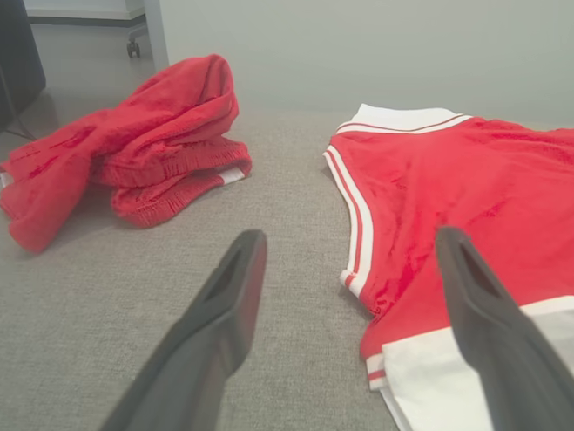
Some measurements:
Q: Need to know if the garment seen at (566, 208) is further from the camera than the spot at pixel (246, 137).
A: No
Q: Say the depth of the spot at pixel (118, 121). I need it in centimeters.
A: Somewhere near 30.0 centimeters.
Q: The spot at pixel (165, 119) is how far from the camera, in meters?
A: Looks like 0.304 meters.
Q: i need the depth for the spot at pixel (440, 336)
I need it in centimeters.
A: The depth is 20.3 centimeters.
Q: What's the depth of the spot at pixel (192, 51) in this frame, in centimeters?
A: I'd say 83.2 centimeters.
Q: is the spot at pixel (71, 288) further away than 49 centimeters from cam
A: No
